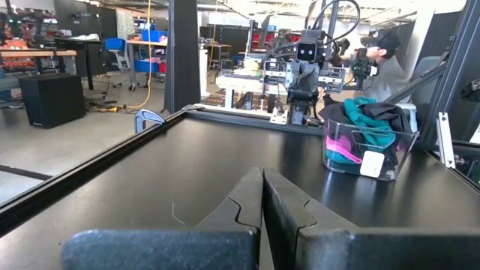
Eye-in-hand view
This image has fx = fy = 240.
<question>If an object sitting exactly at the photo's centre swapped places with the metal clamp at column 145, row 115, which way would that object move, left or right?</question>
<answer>Left.</answer>
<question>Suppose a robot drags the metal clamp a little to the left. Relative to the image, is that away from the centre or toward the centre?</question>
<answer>Away from the centre.</answer>
